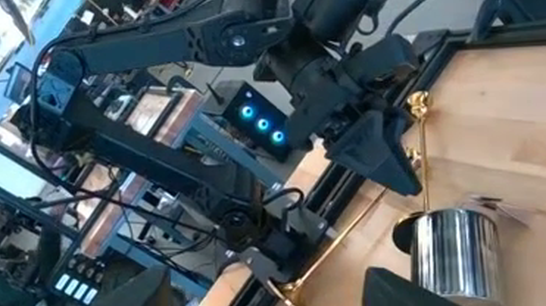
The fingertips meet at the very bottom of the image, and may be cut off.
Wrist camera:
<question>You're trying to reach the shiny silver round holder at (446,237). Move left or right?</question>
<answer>Right.</answer>
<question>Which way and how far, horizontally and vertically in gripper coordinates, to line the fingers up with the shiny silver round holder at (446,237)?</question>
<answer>178 mm right, 114 mm down.</answer>
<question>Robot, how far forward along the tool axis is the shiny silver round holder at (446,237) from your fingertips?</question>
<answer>280 mm.</answer>
